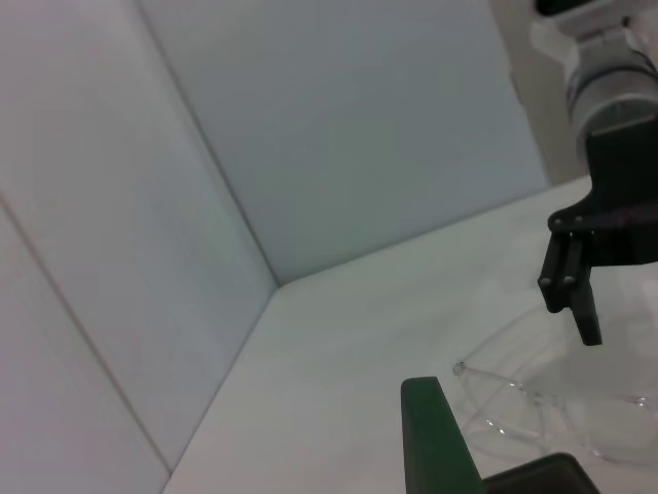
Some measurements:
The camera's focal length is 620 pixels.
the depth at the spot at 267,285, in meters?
Roughly 0.876 meters from the viewpoint.
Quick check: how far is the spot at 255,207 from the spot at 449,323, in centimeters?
It comes to 37.6 centimeters.
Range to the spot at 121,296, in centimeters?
The depth is 56.7 centimeters.
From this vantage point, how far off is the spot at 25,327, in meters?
I'd estimate 0.454 meters.
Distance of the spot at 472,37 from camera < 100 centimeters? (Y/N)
Y
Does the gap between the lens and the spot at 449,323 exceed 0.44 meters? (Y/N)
Y
